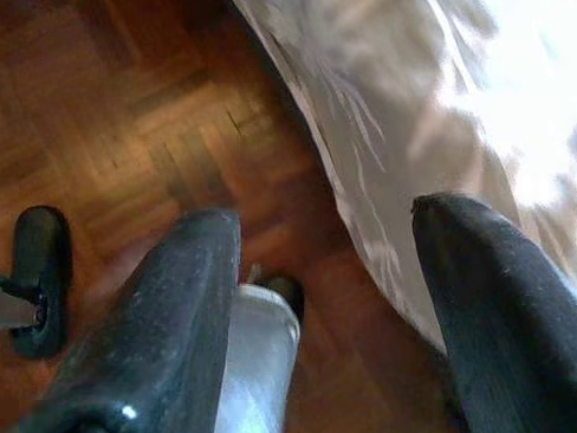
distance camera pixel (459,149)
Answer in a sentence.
The camera's distance to pixel (459,149) comes out to 25cm.

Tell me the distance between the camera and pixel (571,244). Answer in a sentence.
From the lens, pixel (571,244) is about 23cm away.

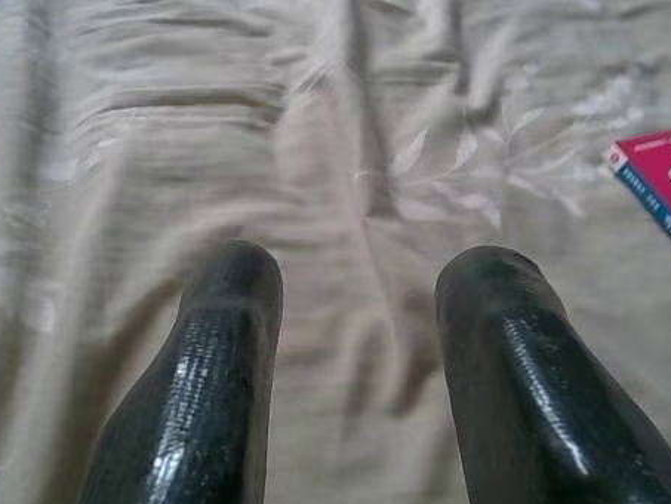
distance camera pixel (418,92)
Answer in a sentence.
The camera's distance to pixel (418,92) comes out to 41cm.

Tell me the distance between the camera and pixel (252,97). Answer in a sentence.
From the lens, pixel (252,97) is about 40cm away.

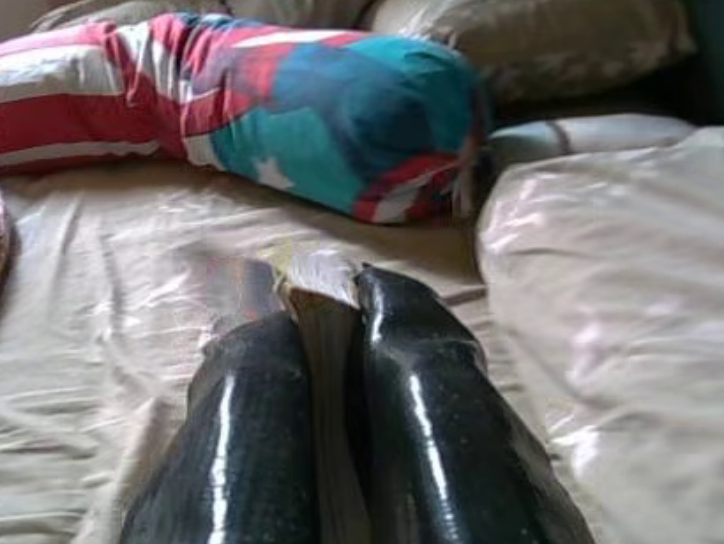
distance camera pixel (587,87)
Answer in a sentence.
The camera's distance to pixel (587,87) comes out to 101cm.

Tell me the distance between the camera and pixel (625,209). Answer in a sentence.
From the lens, pixel (625,209) is about 64cm away.

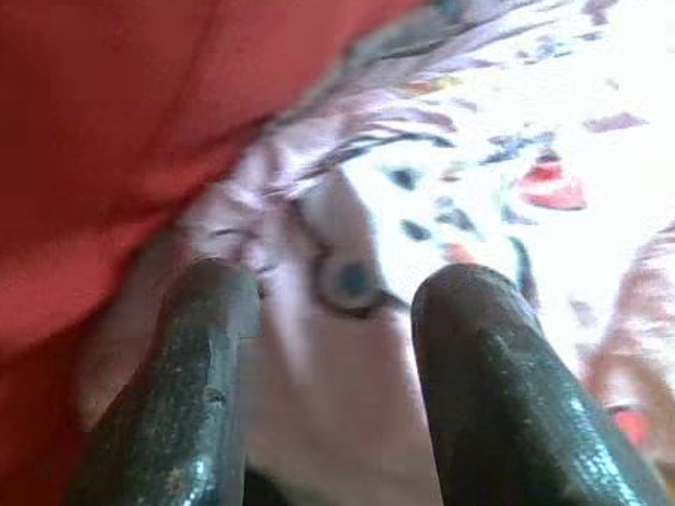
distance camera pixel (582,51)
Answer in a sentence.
The camera's distance to pixel (582,51) comes out to 63cm.

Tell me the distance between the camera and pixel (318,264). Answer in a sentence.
From the lens, pixel (318,264) is about 39cm away.

